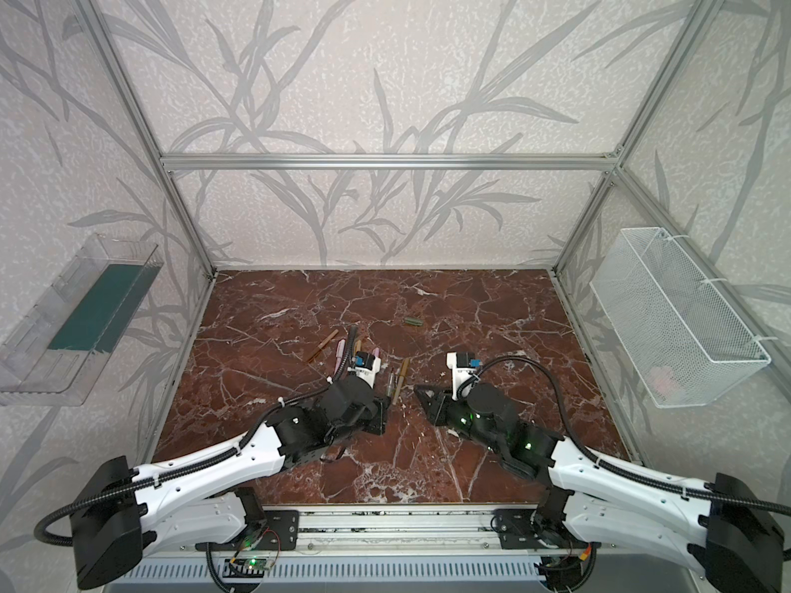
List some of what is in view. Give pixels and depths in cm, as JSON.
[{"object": "brown pen", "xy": [333, 334], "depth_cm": 107.1}]
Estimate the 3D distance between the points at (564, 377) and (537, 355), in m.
0.09
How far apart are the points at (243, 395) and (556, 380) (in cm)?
82.3
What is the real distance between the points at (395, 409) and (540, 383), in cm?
39.4
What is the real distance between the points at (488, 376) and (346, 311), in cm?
44.7
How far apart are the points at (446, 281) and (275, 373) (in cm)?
61.2
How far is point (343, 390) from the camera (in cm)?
56.4
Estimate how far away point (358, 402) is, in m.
0.56
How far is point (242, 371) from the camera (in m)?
0.99
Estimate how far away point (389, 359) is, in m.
1.02
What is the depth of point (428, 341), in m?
1.06
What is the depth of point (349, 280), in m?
1.21
